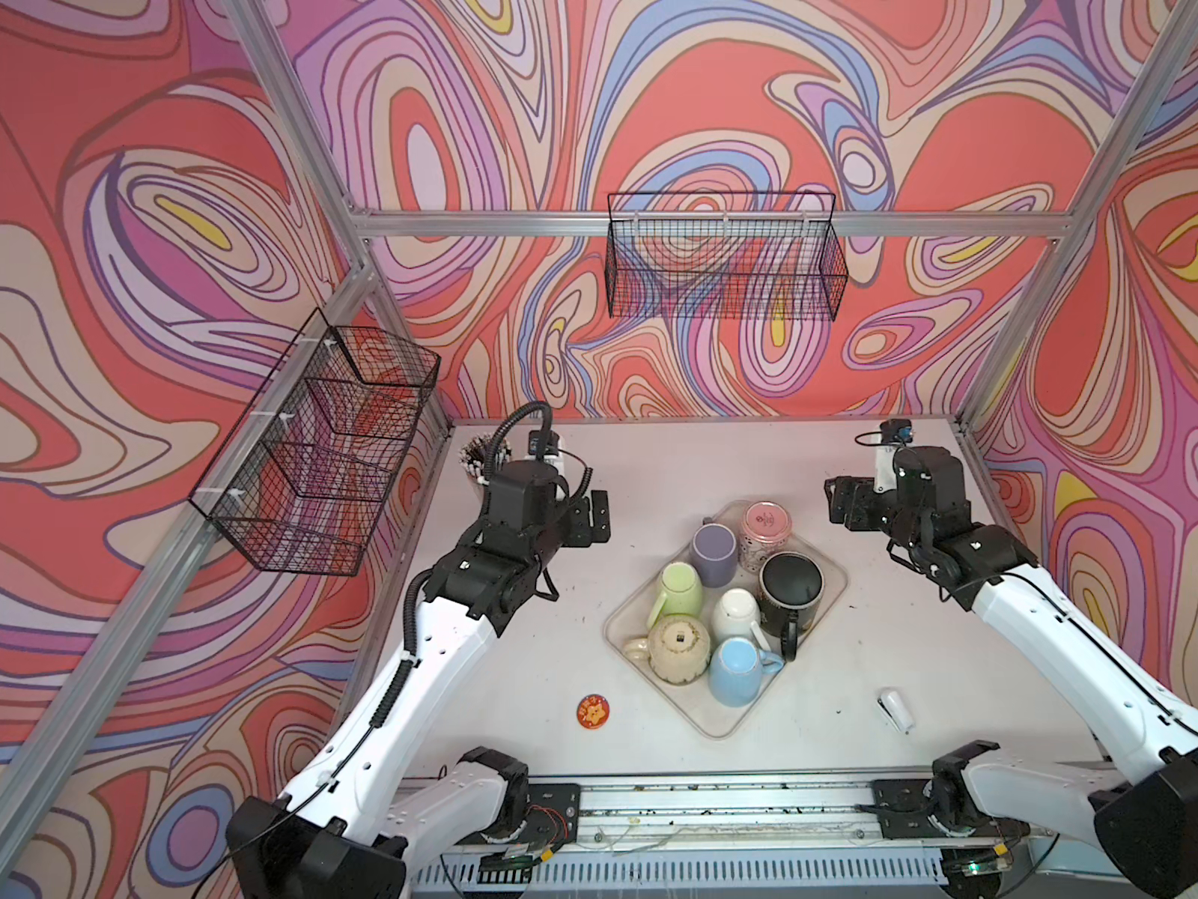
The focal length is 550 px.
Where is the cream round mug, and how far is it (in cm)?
(677, 648), 81.2 cm
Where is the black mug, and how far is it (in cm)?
(790, 599), 82.5 cm
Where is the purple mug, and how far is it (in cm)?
(713, 545), 92.9 cm
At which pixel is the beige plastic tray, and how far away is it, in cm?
(718, 617), 85.3 cm
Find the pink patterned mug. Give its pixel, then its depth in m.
(766, 524), 0.919 m
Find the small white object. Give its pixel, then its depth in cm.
(894, 708), 81.6 cm
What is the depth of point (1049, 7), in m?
0.721
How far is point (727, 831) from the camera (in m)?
0.744
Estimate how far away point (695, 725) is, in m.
0.824
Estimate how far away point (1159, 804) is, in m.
0.394
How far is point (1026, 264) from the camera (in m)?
0.990
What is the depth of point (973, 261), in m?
0.995
